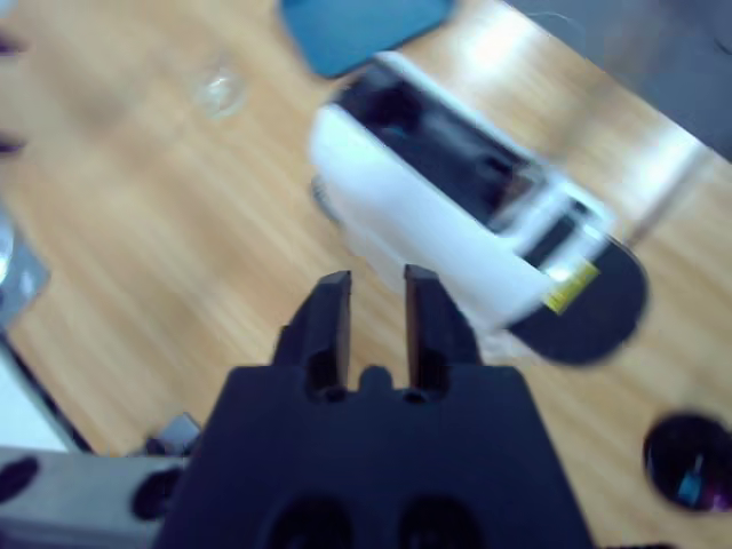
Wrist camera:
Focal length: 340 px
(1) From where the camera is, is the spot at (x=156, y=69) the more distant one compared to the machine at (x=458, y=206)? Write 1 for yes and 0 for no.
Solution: 1
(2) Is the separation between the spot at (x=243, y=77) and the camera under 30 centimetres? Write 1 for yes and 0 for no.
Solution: 0
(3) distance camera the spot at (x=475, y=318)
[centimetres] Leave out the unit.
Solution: 26.1
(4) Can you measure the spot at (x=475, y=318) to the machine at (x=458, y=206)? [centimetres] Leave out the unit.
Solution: 9.5
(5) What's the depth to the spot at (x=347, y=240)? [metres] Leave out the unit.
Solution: 0.433
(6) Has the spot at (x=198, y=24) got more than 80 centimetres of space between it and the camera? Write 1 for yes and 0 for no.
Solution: 0
